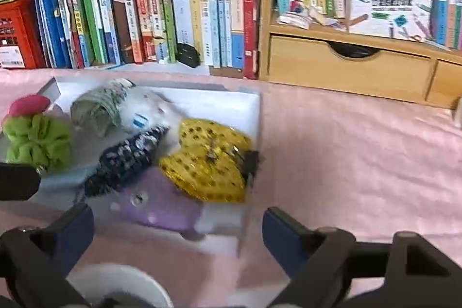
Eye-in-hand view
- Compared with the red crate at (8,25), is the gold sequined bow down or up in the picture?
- Down.
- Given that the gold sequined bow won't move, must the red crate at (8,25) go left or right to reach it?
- Right.
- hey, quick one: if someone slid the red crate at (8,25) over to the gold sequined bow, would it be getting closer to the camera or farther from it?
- Closer.
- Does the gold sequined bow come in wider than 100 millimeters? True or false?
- False.
